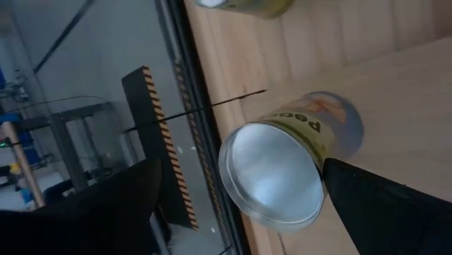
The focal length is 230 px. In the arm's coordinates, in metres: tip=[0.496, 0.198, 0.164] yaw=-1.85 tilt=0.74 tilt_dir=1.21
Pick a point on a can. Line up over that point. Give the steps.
Can: pixel (275, 151)
Where the gripper would land: (267, 159)
Error right in the image: about 0.005 m
Error up in the image: about 0.005 m
Image right, in the arm's axes = (cos(yaw), sin(yaw)) = (cos(-1.85), sin(-1.85)) = (-0.276, -0.961)
Image up, in the arm's axes = (-sin(yaw), cos(yaw)) = (0.961, -0.276)
Move = error right * image right + error up * image up = 0.005 * (-0.276, -0.961) + 0.005 * (0.961, -0.276) = (0.003, -0.006) m
New position = tip + move = (0.496, 0.198) + (0.003, -0.006) = (0.499, 0.192) m
Length of the move = sqrt(0.003^2 + (-0.006)^2) = 0.007 m
Lined up to begin with (within 0.02 m)? 0.007 < 0.02, so yes
